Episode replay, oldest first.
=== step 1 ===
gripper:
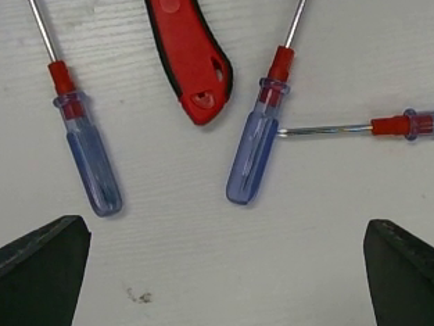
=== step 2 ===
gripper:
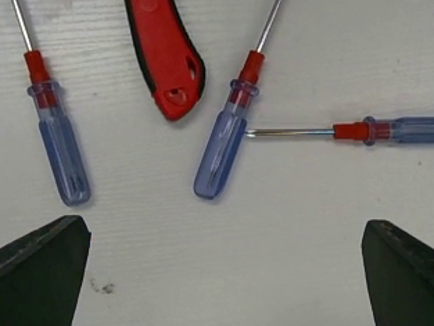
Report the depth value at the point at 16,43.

36.1 cm.

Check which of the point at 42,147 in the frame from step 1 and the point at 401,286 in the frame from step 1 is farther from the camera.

The point at 42,147 in the frame from step 1.

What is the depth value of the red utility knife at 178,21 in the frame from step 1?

33.3 cm.

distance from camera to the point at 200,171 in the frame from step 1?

35.3 cm.

